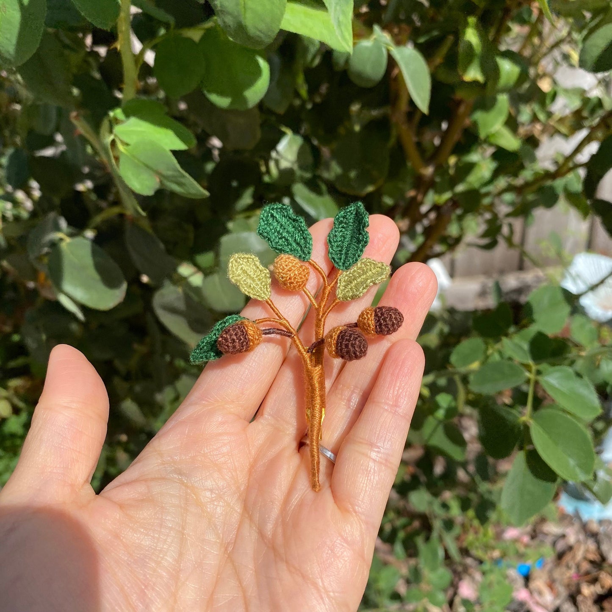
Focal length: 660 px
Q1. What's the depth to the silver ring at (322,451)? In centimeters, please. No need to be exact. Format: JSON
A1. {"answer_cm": 23}

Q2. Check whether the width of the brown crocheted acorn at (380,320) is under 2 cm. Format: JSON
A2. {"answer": true}

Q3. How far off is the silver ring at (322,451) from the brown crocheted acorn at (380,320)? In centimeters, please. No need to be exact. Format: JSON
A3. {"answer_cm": 5}

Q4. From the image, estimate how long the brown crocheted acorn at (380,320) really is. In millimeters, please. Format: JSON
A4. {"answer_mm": 15}

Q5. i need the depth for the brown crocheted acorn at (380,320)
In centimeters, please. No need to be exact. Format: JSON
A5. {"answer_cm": 21}

